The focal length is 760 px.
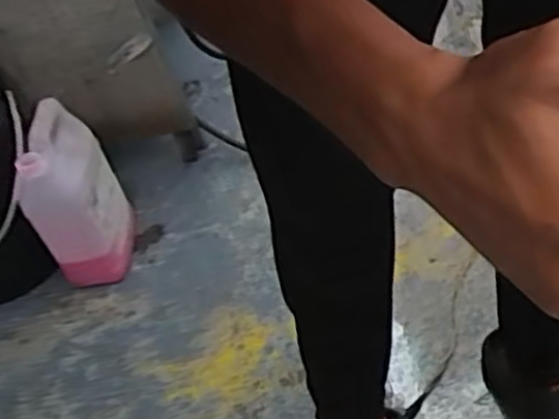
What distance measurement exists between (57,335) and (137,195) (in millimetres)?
280

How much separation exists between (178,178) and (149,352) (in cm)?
35.6

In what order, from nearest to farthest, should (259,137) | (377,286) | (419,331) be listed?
(259,137) < (377,286) < (419,331)

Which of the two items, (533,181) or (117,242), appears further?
(117,242)

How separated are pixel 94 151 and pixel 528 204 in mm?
1123

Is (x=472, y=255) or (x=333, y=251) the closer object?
(x=333, y=251)

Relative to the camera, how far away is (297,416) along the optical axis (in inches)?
43.04

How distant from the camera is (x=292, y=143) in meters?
0.74

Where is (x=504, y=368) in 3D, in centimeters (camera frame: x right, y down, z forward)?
(31.1, 22.1, 101.4)

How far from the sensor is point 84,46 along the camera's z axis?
130.5 centimetres

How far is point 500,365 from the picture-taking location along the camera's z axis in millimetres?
1030

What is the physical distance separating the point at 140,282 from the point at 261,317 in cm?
22.2

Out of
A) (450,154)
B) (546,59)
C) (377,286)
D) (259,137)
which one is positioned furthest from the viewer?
(377,286)

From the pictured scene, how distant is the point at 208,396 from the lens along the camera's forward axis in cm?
114.0

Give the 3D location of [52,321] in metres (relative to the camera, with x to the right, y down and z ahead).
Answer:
(-0.371, 0.186, 1.323)

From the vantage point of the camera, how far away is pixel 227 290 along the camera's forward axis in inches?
49.78

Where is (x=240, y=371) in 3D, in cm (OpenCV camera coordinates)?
(-5.6, 24.4, 115.4)

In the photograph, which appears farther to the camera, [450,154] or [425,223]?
[425,223]

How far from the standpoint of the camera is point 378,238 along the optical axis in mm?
788

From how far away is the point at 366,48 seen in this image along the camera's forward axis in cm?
29.0

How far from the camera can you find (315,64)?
305 mm

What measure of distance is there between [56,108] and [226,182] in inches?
12.67

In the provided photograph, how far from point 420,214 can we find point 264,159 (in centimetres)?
63.6
